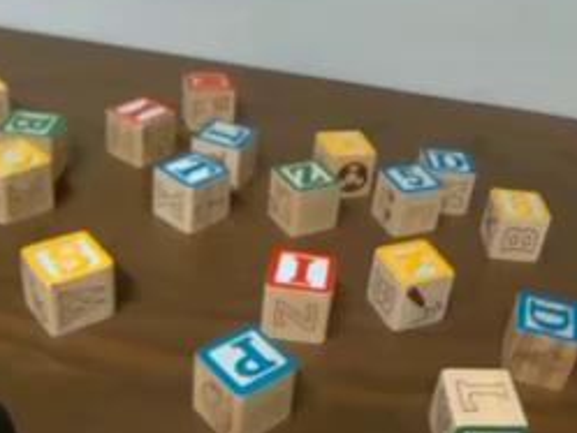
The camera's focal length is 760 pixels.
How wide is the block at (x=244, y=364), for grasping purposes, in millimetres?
~41 millimetres
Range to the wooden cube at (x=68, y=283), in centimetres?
~31.7 centimetres
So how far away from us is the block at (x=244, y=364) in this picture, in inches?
~11.5 inches
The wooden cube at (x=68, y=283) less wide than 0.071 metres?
Yes
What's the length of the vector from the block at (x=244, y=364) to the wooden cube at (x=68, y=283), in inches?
~3.5 inches
